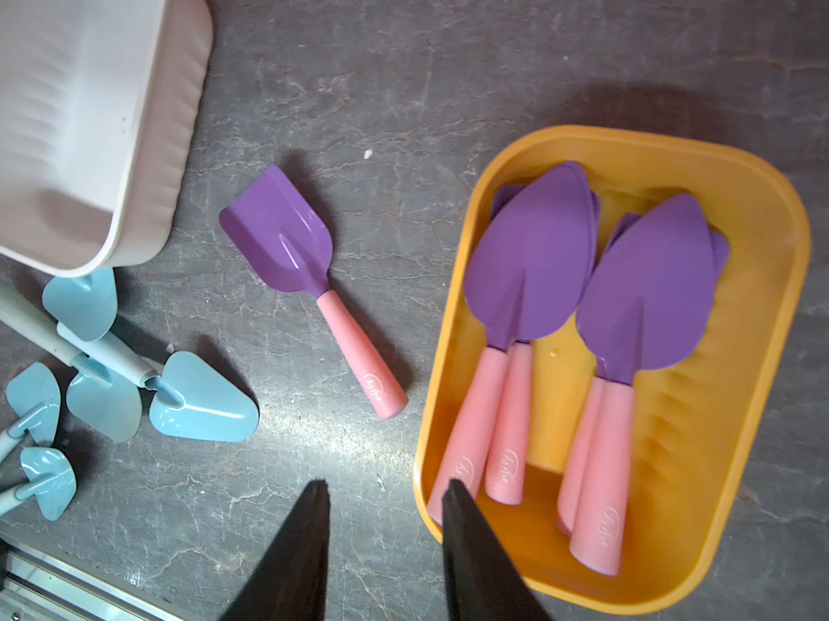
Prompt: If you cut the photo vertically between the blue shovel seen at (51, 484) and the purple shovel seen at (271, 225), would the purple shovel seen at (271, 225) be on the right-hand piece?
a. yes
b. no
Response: a

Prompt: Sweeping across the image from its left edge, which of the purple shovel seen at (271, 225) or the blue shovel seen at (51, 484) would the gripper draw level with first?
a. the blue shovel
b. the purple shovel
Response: a

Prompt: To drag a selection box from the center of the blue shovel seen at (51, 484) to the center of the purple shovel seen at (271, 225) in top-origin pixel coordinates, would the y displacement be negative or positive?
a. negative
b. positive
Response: a

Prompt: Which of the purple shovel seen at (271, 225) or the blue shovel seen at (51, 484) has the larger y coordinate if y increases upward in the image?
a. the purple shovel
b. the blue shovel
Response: a

